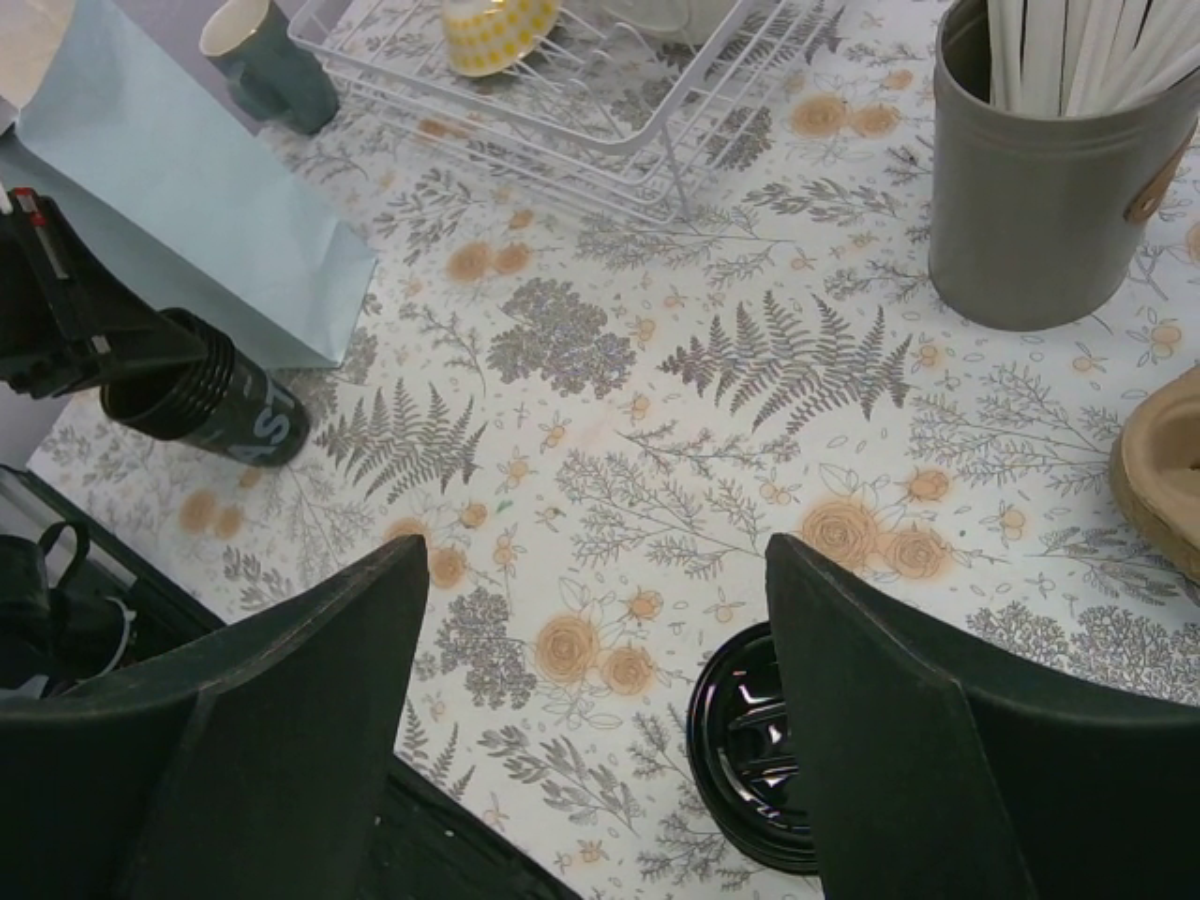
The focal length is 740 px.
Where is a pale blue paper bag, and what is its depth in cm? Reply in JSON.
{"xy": [173, 195], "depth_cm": 46.7}
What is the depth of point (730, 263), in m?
0.51
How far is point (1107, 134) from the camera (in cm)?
29.1
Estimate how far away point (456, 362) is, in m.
0.56
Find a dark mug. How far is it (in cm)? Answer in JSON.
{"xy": [276, 79], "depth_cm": 68.7}
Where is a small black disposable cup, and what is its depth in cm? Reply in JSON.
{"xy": [218, 404], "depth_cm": 49.4}
